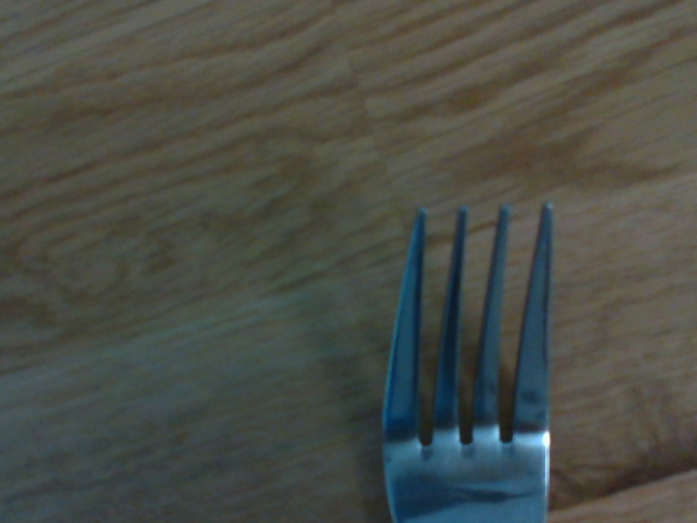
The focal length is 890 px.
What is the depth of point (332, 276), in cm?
15.3
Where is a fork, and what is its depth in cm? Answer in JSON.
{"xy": [467, 498], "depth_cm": 14.3}
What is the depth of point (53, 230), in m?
0.156
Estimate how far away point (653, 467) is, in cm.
14.8
